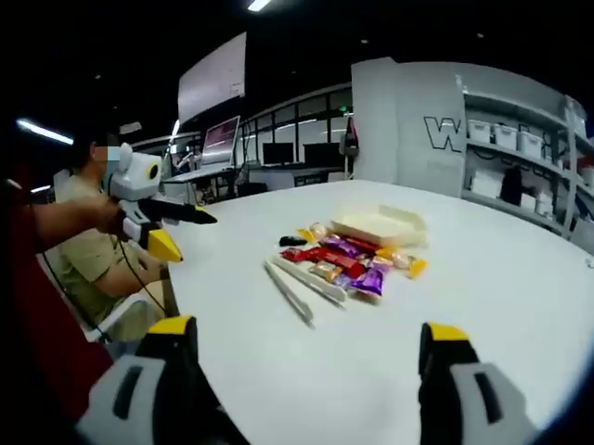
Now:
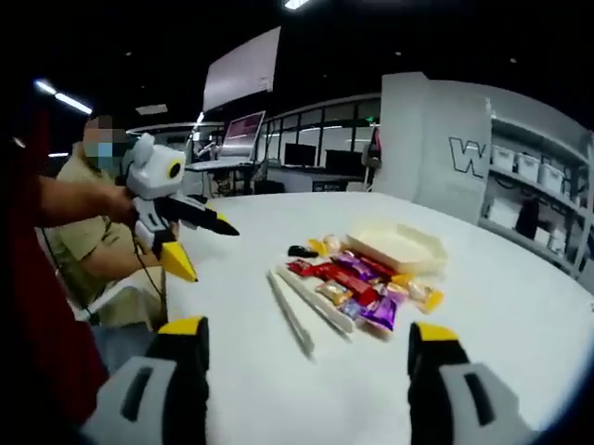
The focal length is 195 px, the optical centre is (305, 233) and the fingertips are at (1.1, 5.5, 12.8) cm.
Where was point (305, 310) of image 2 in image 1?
[301, 288]
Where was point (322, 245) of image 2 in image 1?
[309, 232]
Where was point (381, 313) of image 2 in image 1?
[369, 282]
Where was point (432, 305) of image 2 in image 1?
[417, 271]
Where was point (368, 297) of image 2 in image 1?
[356, 270]
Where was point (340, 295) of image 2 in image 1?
[331, 272]
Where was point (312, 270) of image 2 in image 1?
[303, 255]
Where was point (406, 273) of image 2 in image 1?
[388, 246]
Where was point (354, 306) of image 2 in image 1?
[344, 279]
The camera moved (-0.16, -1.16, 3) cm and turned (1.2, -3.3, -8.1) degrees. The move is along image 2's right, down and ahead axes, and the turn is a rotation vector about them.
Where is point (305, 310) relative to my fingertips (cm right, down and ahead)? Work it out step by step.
Match in image 1: (301, 288)
Lens distortion: too large to triangulate
Estimated depth ≈ 20.1 cm
Right of the camera ≈ 0.0 cm
Down from the camera ≈ 8.4 cm
From the fingertips = (right, down, depth) - fingertips = (0.0, 8.4, 20.1) - (1.1, 5.5, 12.8) = (-1.1, 2.9, 7.3) cm
Would the fingertips close on that exact spot? no
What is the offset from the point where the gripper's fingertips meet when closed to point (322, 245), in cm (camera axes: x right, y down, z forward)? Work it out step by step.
Match in image 1: (309, 232)
Lens distortion: small
Without the rotation = (309, 232) rotated by (-1.2, 3.3, 8.1) degrees = (320, 237)
Shift in y = 237 - 245 = -8 px, too small to triangulate
Estimated depth ≈ 32.7 cm
Right of the camera = (x - centre x) · depth / focal length = (322 - 305) · 32.7 / 195 = 2.9 cm
Down from the camera = (y - centre y) · depth / focal length = (245 - 233) · 32.7 / 195 = 2.0 cm
From the fingertips = (right, down, depth) - fingertips = (2.9, 2.0, 32.7) - (1.1, 5.5, 12.8) = (1.8, -3.5, 19.9) cm
Would the fingertips close on that exact spot? no
